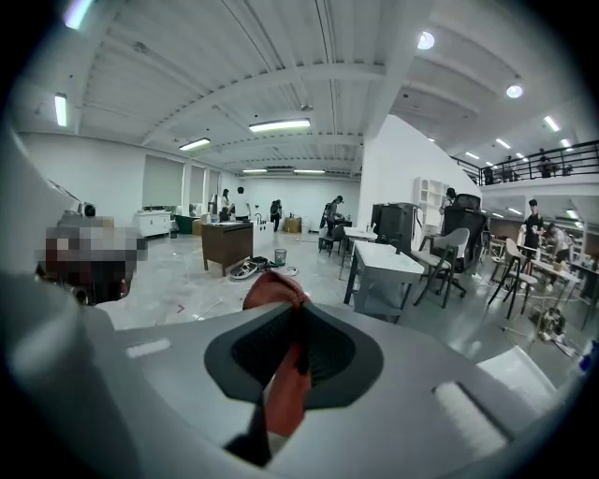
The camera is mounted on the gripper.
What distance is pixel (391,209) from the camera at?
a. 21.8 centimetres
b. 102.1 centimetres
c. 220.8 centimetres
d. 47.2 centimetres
c. 220.8 centimetres
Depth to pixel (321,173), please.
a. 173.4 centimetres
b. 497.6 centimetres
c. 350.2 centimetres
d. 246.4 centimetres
b. 497.6 centimetres
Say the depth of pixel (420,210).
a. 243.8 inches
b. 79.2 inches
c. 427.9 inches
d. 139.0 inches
b. 79.2 inches
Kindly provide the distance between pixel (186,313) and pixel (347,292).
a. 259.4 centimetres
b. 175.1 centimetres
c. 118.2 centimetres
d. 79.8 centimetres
b. 175.1 centimetres
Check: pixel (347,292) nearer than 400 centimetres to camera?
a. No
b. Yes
b. Yes
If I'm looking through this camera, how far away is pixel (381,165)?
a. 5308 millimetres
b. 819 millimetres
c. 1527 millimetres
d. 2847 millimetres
d. 2847 millimetres
